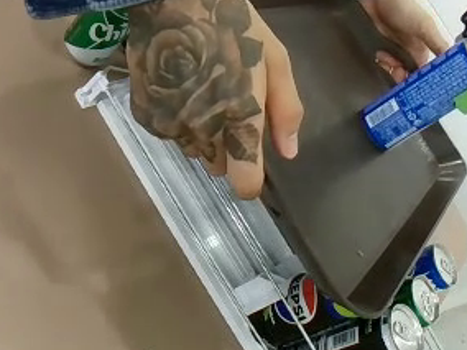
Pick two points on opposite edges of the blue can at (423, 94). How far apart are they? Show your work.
Actual size ≈ 5.0 cm
Edges: (410, 74), (439, 118)
Size in the image = √((439 − 410)² + (118 − 74)²) = 53 px
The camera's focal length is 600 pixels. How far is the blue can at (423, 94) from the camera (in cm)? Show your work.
Distance from the camera = focal length × actual size ÷ size in the image = 600 × 5.0 ÷ 53 = 56.6 cm
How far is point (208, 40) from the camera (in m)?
0.36
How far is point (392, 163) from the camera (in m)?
0.63
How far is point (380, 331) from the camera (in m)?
0.48
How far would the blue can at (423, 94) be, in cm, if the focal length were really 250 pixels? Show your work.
Distance from the camera = focal length × actual size ÷ size in the image = 250 × 5.0 ÷ 53 = 23.6 cm
